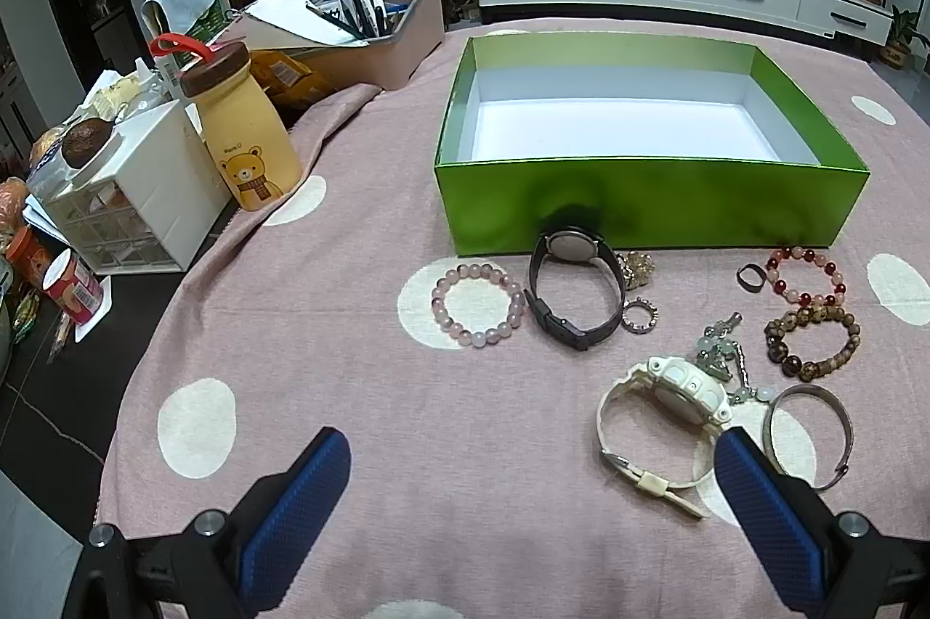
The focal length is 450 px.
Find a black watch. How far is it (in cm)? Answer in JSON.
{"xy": [572, 243], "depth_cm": 26.3}
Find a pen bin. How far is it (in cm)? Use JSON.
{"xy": [386, 63], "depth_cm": 41.6}
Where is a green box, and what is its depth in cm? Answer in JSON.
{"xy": [641, 138], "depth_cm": 35.7}
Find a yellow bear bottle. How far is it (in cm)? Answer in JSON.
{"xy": [245, 135], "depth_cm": 28.6}
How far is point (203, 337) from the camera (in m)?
0.258
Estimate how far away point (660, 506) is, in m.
0.191
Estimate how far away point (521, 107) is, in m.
0.392
